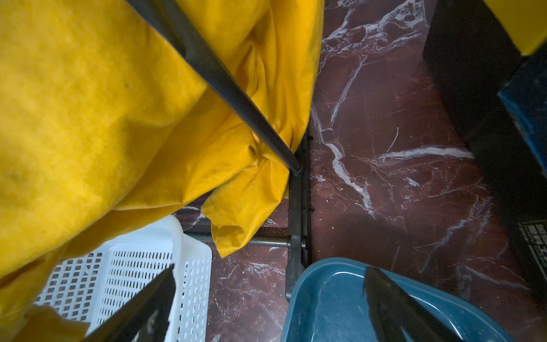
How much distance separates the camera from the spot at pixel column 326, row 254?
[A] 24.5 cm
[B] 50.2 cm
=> [A]
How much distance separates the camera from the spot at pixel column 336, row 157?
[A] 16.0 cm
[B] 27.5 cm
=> [B]
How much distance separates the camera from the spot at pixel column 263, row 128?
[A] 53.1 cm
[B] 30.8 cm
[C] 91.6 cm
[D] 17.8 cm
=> [D]
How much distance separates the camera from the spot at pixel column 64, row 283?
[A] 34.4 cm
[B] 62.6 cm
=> [A]
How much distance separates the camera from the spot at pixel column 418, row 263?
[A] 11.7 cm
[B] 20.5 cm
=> [B]
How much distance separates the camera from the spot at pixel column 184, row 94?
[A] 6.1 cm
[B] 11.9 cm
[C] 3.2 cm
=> [B]
